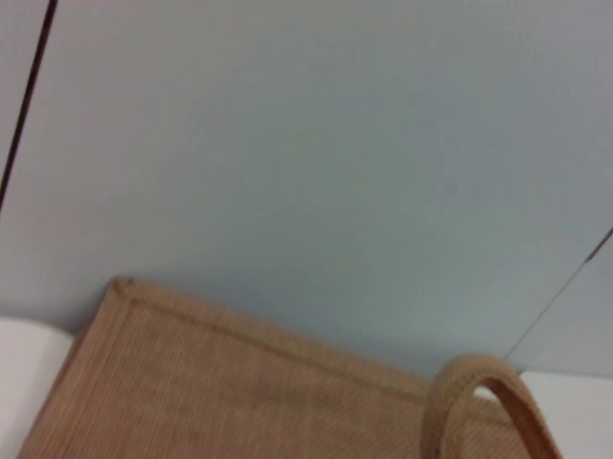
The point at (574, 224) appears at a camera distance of 40 centimetres.
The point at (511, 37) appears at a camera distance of 31 centimetres.
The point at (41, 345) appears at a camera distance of 35 centimetres.
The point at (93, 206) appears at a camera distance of 32 centimetres.
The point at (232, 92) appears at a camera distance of 29 centimetres.
